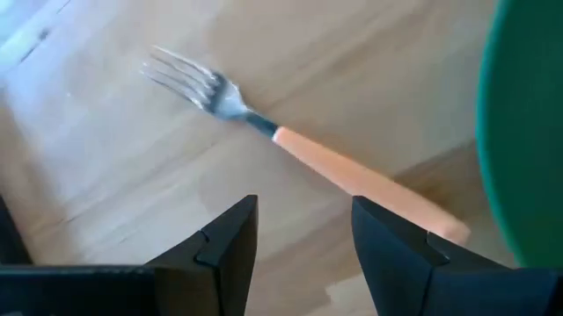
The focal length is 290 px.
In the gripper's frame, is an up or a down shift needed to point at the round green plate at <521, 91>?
Shift up.
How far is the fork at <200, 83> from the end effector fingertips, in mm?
Around 118 millimeters to the fork at <200, 83>.
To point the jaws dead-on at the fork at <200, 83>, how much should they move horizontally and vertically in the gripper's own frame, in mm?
Shift 64 millimeters left and 39 millimeters up.
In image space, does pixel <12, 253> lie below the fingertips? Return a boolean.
True.
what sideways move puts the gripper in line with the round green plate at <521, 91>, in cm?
Should be 10 centimeters right.
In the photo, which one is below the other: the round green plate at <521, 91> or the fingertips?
In the photo, the fingertips are below the round green plate at <521, 91>.
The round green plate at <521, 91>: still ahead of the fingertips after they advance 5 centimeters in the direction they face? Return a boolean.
false
